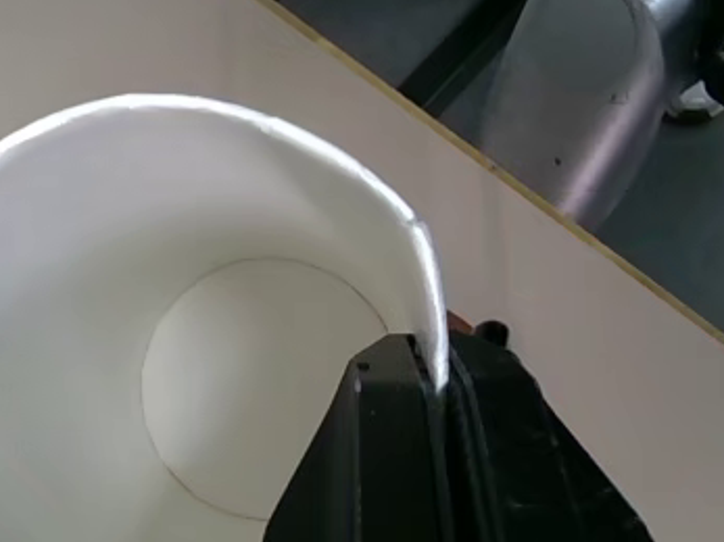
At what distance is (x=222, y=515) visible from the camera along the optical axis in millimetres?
146

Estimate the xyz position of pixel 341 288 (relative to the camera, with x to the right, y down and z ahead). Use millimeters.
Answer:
(-4, 3, 142)

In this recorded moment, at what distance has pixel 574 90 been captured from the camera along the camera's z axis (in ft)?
1.362

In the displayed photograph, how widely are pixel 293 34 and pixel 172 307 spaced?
7.56 inches

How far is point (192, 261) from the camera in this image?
5.57 inches

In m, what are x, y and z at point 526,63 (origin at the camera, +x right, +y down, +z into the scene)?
(0.085, -0.108, 0.434)

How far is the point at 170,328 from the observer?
150 mm

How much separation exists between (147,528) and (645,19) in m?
0.336

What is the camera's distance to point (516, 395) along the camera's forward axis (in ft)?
0.245

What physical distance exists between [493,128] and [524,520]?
419 millimetres

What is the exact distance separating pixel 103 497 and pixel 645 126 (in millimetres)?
355

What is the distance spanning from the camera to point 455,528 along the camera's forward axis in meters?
0.068

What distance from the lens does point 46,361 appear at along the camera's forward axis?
123 millimetres

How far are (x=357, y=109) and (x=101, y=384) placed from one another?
0.184 meters

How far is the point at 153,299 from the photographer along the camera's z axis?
0.144 meters

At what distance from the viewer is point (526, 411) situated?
7.3 centimetres

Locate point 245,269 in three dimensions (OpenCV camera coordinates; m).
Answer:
(-0.021, 0.000, 0.147)
